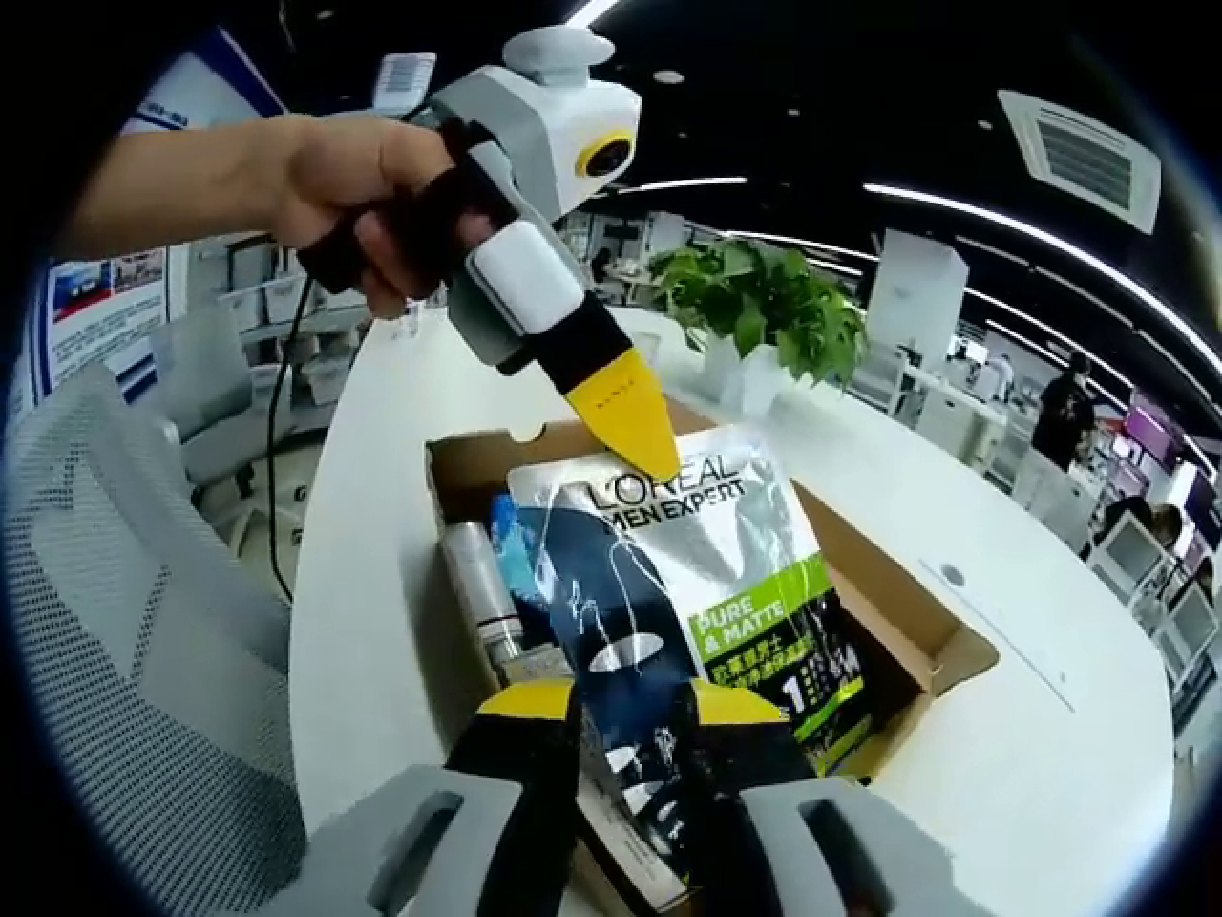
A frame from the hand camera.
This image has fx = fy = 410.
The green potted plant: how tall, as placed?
26.0 centimetres.
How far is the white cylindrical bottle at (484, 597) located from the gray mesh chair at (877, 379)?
339.5 centimetres.
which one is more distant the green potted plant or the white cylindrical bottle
The green potted plant.
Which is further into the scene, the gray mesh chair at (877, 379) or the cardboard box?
The gray mesh chair.
